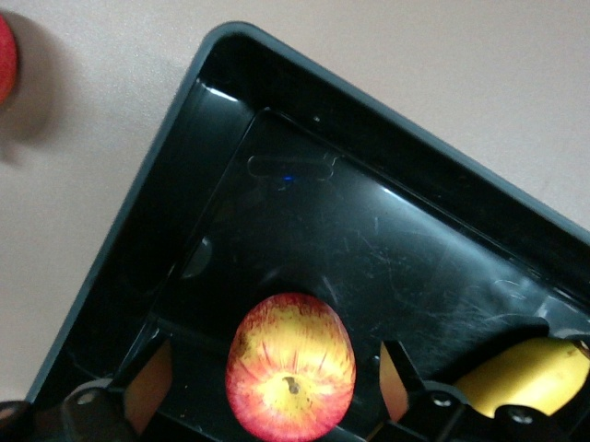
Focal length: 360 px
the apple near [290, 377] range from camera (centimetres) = 16.1
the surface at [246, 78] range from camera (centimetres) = 16.0
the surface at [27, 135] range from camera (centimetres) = 21.2
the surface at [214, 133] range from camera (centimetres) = 17.7
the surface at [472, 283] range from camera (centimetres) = 22.4
